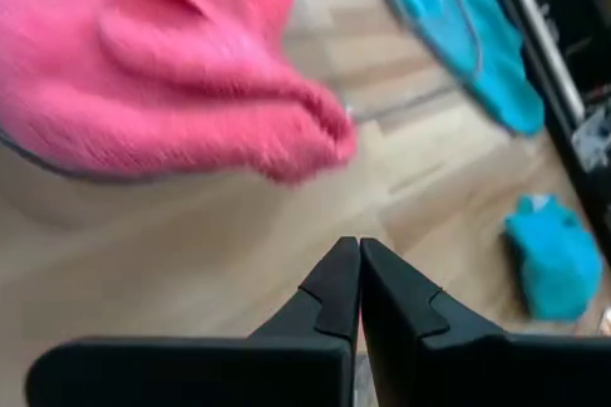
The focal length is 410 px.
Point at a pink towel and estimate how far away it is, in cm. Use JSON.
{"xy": [137, 82], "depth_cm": 15.0}
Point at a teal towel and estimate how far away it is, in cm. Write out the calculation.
Pixel: (561, 258)
Edges: (540, 197), (575, 319)
Size in the image = √((575 − 540)² + (319 − 197)²) = 127 px
Physical size ≈ 12.8 cm
Depth = focal length × physical size / size in the image = 410 × 12.8 / 127 = 41.3 cm
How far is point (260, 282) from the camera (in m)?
0.241
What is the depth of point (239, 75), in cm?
15.3
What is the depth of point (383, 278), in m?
0.080
